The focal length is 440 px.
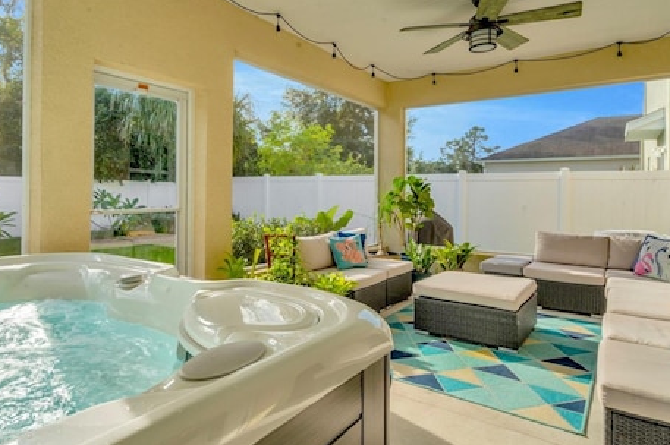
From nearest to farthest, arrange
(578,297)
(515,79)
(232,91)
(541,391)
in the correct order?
(541,391), (232,91), (578,297), (515,79)

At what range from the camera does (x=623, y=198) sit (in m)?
5.76

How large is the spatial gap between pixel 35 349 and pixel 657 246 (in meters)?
5.08

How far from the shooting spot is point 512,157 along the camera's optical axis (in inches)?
387

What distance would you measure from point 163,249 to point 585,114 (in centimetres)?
784

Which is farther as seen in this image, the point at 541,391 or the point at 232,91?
the point at 232,91

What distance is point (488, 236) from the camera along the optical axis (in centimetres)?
653

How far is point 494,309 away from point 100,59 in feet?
11.0

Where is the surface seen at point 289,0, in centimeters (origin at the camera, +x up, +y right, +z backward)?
(207, -43, -390)

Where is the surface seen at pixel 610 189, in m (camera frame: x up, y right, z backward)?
(0.44, 3.34, -5.82)

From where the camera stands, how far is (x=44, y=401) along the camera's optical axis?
142cm

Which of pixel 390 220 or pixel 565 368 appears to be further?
pixel 390 220

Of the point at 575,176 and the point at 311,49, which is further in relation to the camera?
the point at 575,176

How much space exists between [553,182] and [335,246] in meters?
3.38

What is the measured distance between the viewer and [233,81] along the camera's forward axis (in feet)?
12.9

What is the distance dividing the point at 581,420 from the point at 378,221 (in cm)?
447

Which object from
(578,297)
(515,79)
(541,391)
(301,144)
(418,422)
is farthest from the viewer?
(301,144)

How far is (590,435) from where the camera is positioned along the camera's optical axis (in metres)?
2.34

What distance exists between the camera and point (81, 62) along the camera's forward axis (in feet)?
8.72

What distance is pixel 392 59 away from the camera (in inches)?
223

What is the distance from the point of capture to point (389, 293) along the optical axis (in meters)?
4.55

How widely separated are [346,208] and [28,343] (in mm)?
5329

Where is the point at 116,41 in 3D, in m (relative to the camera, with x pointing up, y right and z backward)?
(1.29, -1.55, -2.86)
